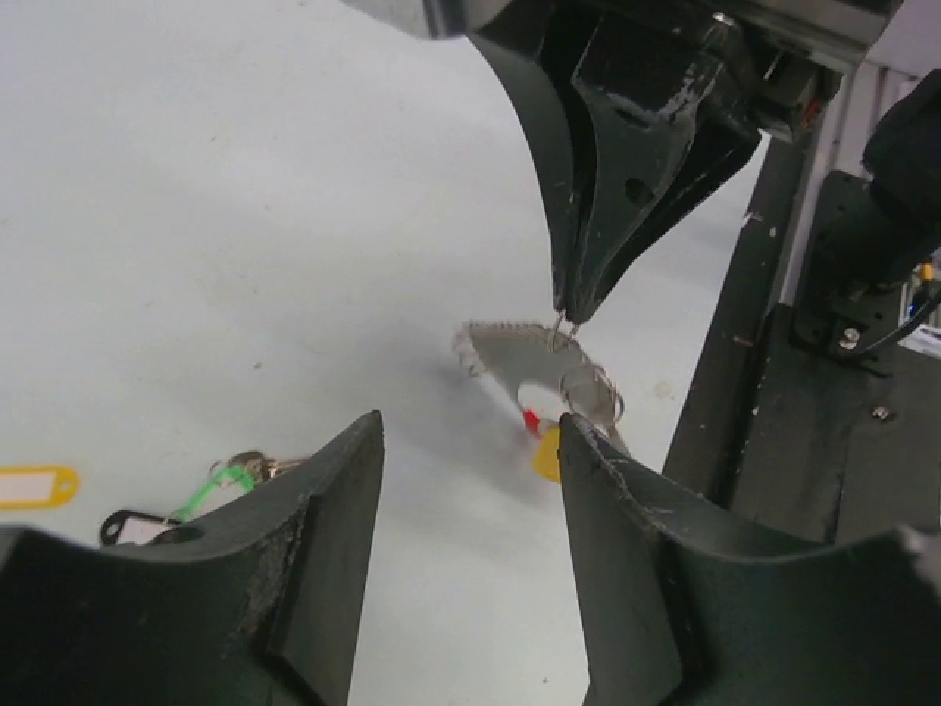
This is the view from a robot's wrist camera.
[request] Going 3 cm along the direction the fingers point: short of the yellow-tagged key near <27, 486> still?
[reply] yes
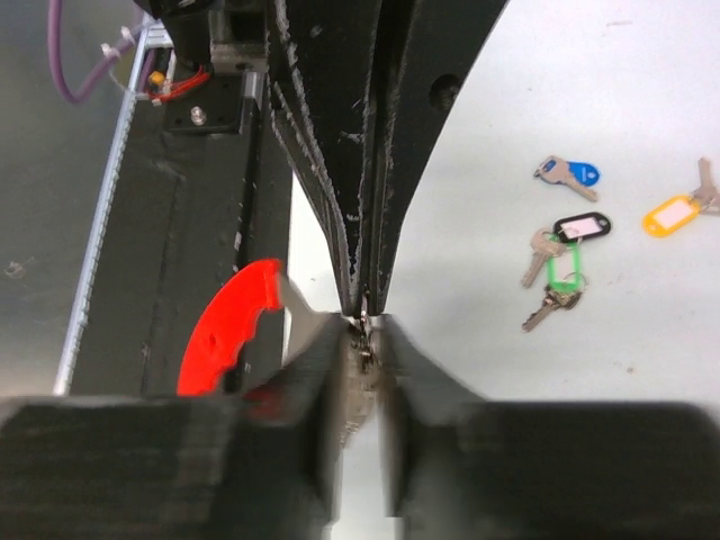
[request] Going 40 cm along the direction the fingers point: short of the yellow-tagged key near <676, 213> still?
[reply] no
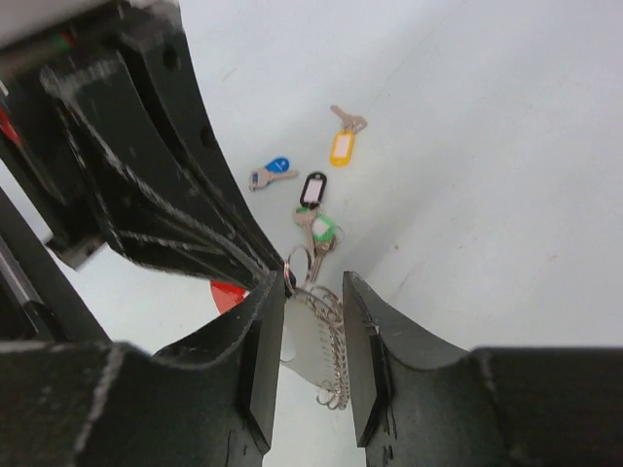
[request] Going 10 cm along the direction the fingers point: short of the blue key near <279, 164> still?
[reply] yes
